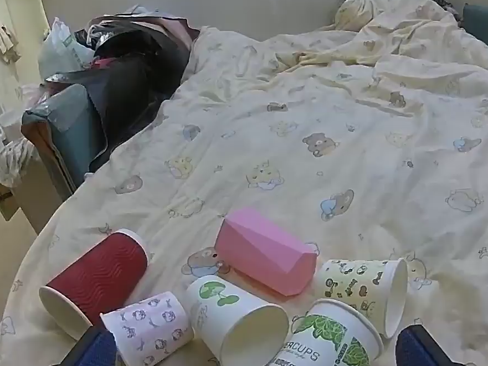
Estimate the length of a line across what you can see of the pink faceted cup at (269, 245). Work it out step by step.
Real span ≈ 5.9 cm
Edges: (250, 278), (281, 228)
Apparent span = √((281 - 250)² + (278 - 228)²) = 59 px
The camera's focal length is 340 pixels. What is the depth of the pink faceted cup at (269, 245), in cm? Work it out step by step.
Depth = focal length × real span / apparent span = 340 × 5.9 / 59 = 34.0 cm
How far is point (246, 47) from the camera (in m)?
1.116
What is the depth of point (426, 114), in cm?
53.6
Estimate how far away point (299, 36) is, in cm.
121.4
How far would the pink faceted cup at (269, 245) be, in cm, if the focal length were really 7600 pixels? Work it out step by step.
Depth = focal length × real span / apparent span = 7600 × 5.9 / 59 = 760.0 cm
